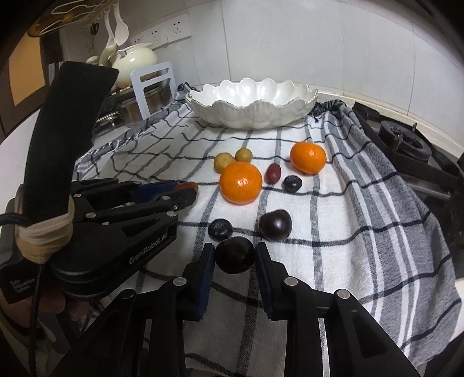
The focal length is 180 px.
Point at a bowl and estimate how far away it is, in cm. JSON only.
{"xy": [252, 116], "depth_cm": 25.8}
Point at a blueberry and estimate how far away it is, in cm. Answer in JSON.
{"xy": [220, 230], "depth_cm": 15.4}
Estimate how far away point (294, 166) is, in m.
0.22
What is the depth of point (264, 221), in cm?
14.8
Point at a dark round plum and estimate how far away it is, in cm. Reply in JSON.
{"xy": [235, 254], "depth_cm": 11.1}
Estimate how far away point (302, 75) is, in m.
0.39
